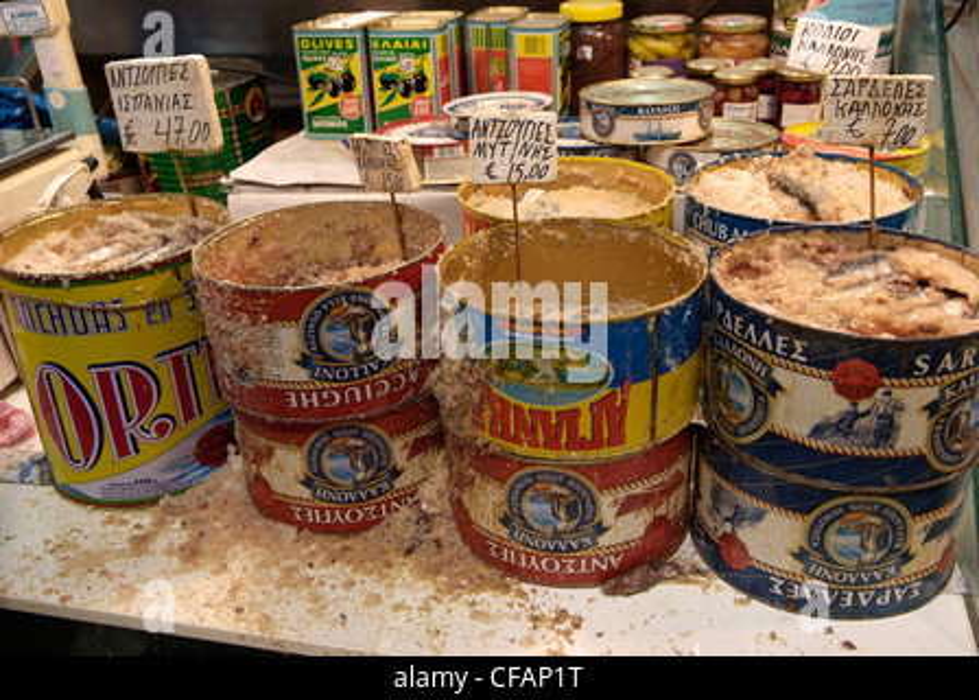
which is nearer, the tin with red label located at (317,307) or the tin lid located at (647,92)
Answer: the tin with red label
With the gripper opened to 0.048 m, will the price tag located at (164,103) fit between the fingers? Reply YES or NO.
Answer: NO
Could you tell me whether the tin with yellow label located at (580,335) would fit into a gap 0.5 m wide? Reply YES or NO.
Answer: YES
